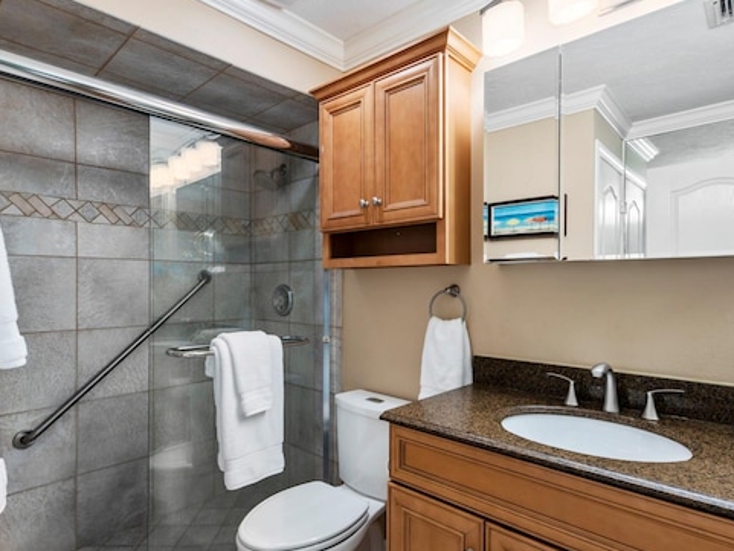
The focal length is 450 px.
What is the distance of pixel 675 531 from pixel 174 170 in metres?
1.87

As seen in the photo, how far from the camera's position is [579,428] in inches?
55.5

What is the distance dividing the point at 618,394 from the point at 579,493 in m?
0.56

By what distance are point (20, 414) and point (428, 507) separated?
1.83 metres

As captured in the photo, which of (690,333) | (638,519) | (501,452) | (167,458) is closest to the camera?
(638,519)

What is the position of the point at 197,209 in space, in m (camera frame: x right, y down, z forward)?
(-0.69, -0.26, 1.83)

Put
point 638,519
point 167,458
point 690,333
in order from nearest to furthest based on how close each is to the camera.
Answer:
point 638,519
point 690,333
point 167,458

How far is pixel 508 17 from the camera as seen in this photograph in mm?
1670

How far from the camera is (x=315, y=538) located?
4.90ft

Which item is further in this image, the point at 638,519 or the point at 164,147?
the point at 164,147

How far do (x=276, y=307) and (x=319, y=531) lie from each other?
3.16 ft

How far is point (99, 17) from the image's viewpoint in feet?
5.17

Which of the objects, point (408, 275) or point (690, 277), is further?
point (408, 275)

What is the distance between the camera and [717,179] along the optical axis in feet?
4.17

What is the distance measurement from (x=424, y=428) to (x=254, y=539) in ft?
2.39

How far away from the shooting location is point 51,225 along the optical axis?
2.06 m

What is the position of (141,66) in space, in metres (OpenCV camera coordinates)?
(-0.94, -0.87, 1.91)

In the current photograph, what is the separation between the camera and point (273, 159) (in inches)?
83.6

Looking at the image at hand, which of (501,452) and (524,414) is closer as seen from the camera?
(501,452)

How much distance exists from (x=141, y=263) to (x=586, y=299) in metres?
2.07

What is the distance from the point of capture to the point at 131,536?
216 cm

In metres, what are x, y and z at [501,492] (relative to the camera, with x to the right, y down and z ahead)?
(0.34, 0.55, 1.13)

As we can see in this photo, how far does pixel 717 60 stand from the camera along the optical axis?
1.29m
